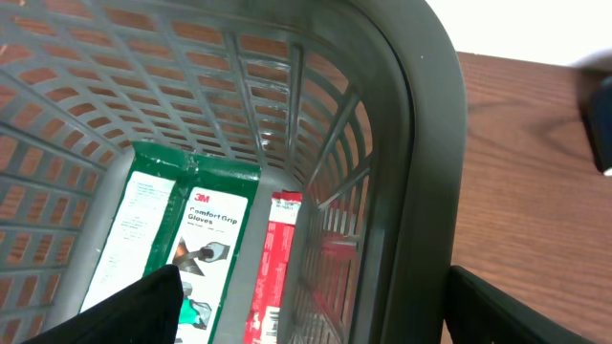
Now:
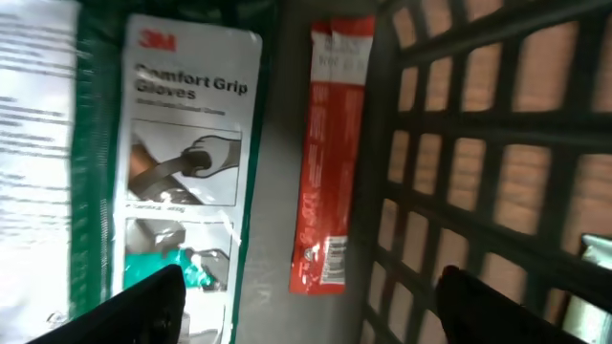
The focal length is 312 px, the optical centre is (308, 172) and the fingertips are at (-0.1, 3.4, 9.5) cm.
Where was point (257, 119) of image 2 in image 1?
[240, 236]
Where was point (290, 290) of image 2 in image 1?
[244, 340]
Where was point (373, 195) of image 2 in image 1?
[293, 283]
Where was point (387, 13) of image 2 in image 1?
[306, 192]
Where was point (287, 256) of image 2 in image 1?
[244, 316]
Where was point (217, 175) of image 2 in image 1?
[215, 262]
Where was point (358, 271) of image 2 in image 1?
[285, 334]
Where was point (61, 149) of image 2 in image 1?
[150, 240]
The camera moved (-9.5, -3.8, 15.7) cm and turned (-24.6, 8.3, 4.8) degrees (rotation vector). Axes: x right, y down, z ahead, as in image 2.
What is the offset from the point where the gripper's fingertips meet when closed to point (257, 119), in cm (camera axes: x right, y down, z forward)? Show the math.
In image 1: (240, 236)
Lens distortion: small
Without the rotation = (240, 236) rotated by (24.6, -8.3, -4.8) degrees = (190, 107)
Disparity in x = 190 − 257 = -67 px
Pixels from centre = 190 − 308 = -118 px
Depth = (focal length × move right − pixels from centre × move ahead) / disparity = (312 × (-9.5) − (-118) × 15.7) / (-67) = (-2964 − (-1852.6)) / (-67) = -1111.4 / (-67) = 16.6 cm
Right of the camera = (x − centre x) × depth / focal length = (257 − 308) × 16.6 / 312 = -2.7 cm
Down from the camera = (y − centre y) × depth / focal length = (119 − 172) × 16.6 / 312 = -2.8 cm
From the fingertips = (right, down, depth) − fingertips = (-2.7, -2.8, 16.6) − (-0.1, 3.4, 9.5) = (-2.6, -6.2, 7.1) cm
Between the fingers? no
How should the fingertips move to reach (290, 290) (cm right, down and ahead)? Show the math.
In image 1: (244, 340)
Lens distortion: small
Without the rotation = (244, 340) rotated by (24.6, -8.3, -4.8) degrees = (214, 201)
Disparity in y = 201 − 290 = -89 px
Pixels from centre = 201 − 172 = 29 px
Depth = (focal length × move down − pixels from centre × move ahead) / disparity = (312 × (-3.8) − 29 × 15.7) / (-89) = (-1185.6 − 455.3) / (-89) = -1640.9 / (-89) = 18.4 cm
Right of the camera = (x − centre x) × depth / focal length = (290 − 308) × 18.4 / 312 = -1.1 cm
Down from the camera = (y − centre y) × depth / focal length = (290 − 172) × 18.4 / 312 = 7.0 cm
From the fingertips = (right, down, depth) − fingertips = (-1.1, 7.0, 18.4) − (-0.1, 3.4, 9.5) = (-1.0, 3.6, 8.9) cm
Between the fingers? no
